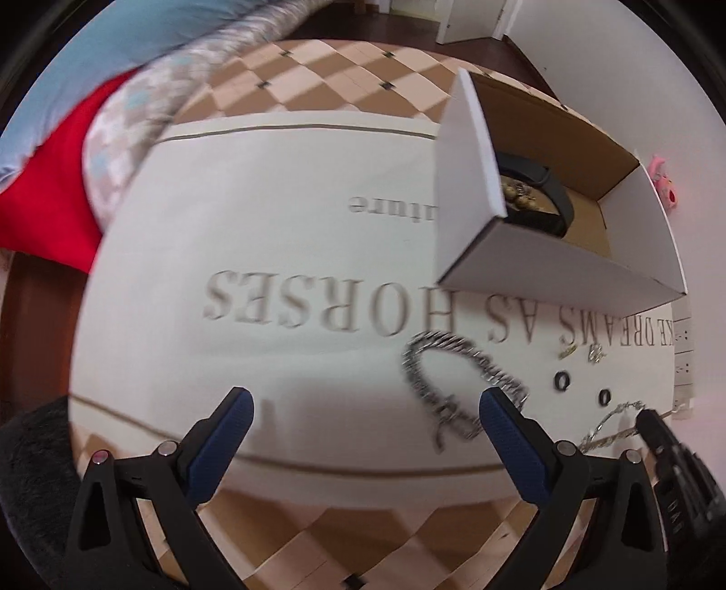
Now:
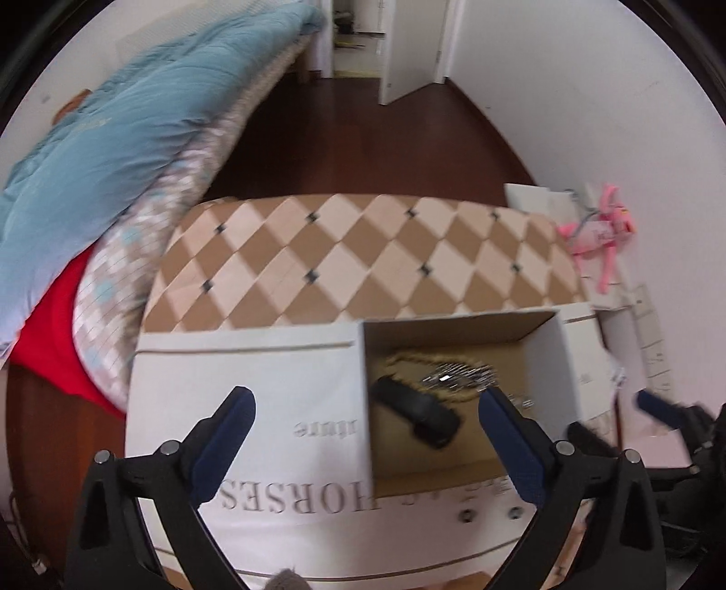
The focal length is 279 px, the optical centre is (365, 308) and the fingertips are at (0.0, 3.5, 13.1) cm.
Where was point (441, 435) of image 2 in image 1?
[557, 221]
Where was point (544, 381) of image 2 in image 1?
[630, 239]
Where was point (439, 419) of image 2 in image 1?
[556, 190]
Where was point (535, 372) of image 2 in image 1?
[619, 231]
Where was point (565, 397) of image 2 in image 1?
[662, 251]
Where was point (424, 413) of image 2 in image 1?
[540, 177]
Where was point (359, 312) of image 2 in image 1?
[440, 117]
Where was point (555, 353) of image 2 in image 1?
[642, 206]
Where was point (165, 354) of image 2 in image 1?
[195, 137]
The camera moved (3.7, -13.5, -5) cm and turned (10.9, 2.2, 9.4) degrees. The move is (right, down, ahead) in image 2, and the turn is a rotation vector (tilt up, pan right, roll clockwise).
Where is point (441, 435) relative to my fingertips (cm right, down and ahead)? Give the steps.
Same point in image 1: (557, 221)
Lens distortion: too large to triangulate
Depth ≈ 18.6 cm
Right of the camera ≈ 5.6 cm
Down from the camera ≈ 9.4 cm
From the fingertips = (right, down, depth) − fingertips = (5.6, 9.4, 18.6) − (0.0, 3.5, 13.1) = (5.6, 5.9, 5.5) cm
If I closed now, would that point be between the fingertips? no
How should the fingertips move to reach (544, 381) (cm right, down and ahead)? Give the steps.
Same point in image 1: (630, 239)
Lens distortion: too large to triangulate
Depth ≈ 21.8 cm
Right of the camera ≈ 17.0 cm
Down from the camera ≈ 6.8 cm
From the fingertips = (right, down, depth) − fingertips = (17.0, 6.8, 21.8) − (0.0, 3.5, 13.1) = (17.0, 3.3, 8.7) cm
If I closed now, would that point be between the fingertips? no
